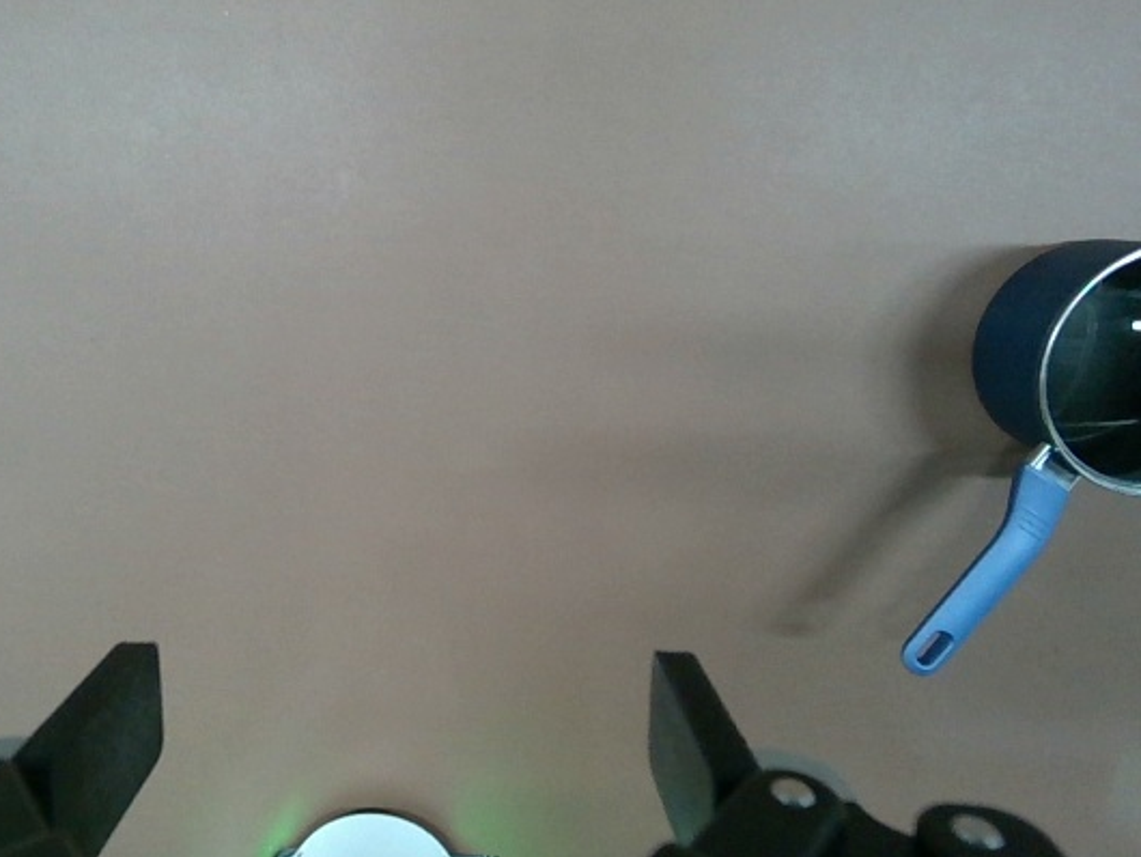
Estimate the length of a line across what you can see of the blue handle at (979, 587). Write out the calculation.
Actual size ≈ 16.8 cm
Endpoints: (922, 675), (1058, 468)
Size in pixels = √((1058 - 922)² + (675 - 468)²) = 248 px
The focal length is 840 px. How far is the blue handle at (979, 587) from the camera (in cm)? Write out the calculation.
Depth = focal length × actual size / size in pixels = 840 × 16.8 / 248 = 56.9 cm
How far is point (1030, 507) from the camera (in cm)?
55.9
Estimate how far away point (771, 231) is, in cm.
60.4
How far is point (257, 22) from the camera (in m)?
0.577
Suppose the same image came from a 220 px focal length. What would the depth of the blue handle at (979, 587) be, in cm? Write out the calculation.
Depth = focal length × actual size / size in pixels = 220 × 16.8 / 248 = 14.9 cm
